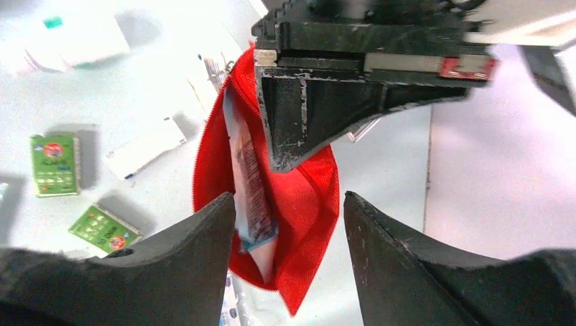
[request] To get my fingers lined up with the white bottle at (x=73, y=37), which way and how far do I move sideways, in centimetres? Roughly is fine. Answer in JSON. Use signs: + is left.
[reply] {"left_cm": 20}
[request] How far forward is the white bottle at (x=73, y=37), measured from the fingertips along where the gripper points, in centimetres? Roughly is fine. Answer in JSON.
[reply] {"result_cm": 17}
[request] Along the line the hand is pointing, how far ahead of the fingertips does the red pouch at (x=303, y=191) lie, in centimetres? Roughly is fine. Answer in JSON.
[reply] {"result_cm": 3}
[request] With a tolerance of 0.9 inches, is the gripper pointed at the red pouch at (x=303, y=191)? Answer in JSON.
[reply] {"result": false}
